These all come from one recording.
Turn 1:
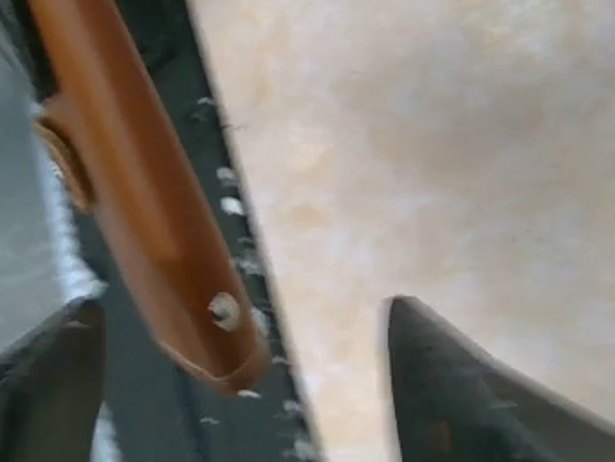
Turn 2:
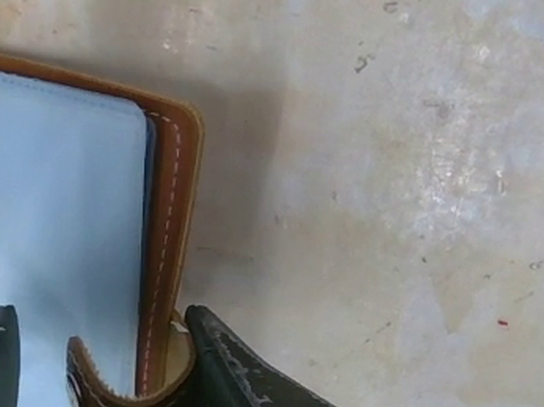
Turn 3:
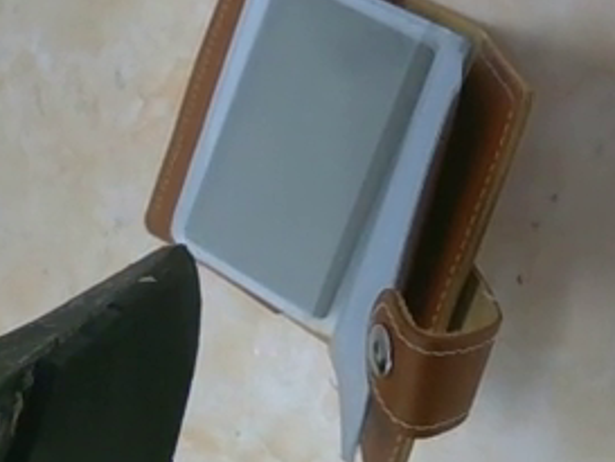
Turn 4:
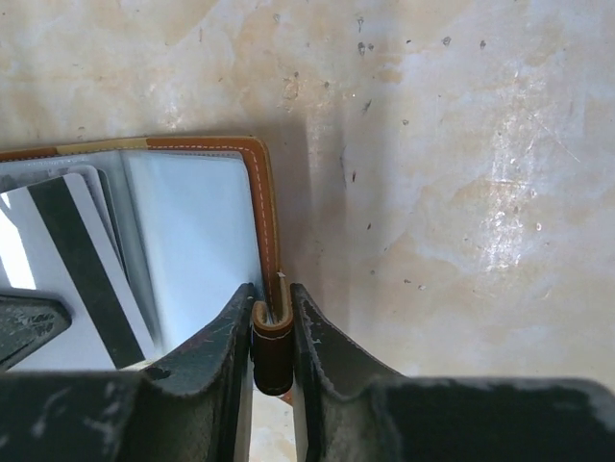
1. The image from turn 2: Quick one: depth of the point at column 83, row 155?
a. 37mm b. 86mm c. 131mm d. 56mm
c
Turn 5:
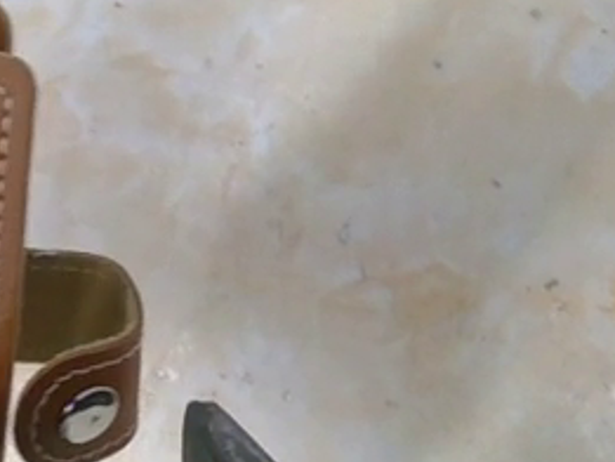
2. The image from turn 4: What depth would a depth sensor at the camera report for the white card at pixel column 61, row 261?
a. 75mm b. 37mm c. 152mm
c
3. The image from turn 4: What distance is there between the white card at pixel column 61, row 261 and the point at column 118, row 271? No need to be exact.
21mm
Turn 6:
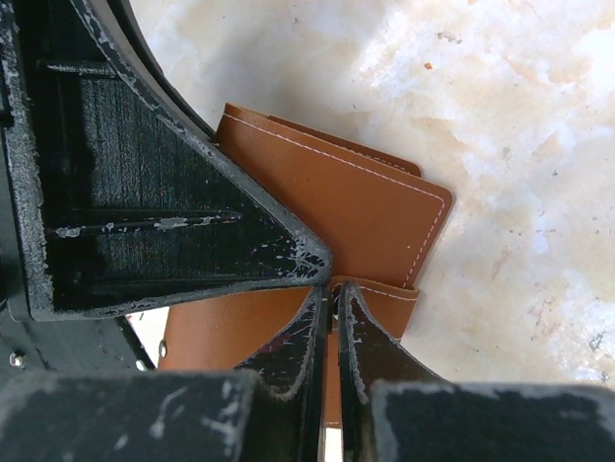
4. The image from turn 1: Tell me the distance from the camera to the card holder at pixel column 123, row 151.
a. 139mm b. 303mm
a
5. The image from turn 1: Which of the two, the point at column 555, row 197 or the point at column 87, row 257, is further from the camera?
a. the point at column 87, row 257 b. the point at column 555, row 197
a
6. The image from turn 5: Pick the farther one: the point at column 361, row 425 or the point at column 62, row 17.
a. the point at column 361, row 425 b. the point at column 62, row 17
b
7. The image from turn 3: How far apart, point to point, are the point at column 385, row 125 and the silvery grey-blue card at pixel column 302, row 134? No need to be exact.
28mm
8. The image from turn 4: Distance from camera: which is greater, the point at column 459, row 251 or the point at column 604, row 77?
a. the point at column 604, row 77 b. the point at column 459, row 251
b
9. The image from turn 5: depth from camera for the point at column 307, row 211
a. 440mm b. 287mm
b
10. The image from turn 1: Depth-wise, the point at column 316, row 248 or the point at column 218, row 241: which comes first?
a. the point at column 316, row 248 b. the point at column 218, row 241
b
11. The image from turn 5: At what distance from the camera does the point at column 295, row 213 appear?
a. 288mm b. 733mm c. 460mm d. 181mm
a
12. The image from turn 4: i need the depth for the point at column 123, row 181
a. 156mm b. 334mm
a
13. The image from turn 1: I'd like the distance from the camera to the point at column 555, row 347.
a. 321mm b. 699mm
a
